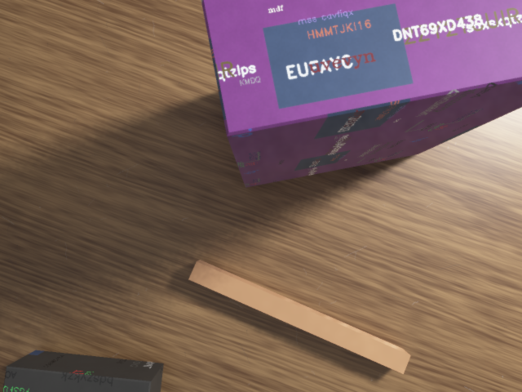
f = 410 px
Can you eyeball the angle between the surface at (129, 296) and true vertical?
Roughly 90°.
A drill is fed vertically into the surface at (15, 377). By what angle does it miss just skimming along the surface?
Roughly 90°.
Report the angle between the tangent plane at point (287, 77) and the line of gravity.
Roughly 90°.
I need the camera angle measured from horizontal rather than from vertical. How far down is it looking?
Roughly 86°.
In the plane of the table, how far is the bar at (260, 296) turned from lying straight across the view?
Roughly 23°.
